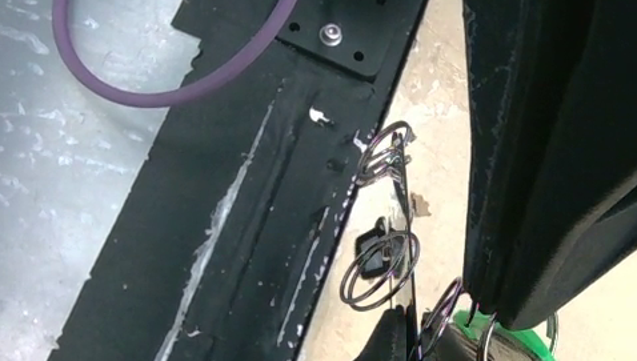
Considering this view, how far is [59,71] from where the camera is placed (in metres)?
0.33

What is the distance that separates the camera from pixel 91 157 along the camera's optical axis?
32.0 centimetres

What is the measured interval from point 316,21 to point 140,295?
179 mm

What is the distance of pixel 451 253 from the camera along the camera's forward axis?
0.34m

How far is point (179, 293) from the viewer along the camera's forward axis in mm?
312

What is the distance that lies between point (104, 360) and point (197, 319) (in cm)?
4.6

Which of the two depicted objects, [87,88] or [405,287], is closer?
[405,287]

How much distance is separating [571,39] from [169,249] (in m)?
0.28

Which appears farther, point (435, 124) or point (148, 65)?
point (435, 124)

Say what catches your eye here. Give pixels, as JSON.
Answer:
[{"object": "green plastic tag", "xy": [511, 359]}]

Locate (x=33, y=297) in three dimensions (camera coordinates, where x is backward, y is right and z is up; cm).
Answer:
(-30.3, -13.4, -5.7)

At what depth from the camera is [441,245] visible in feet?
1.12

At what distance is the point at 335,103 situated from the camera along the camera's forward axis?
0.35 metres

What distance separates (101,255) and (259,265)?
3.01 inches

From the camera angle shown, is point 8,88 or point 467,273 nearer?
point 467,273

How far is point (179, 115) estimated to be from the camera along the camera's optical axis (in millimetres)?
329

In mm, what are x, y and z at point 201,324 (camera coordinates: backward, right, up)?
(-311, -59, -74)

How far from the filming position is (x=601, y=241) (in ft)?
0.28
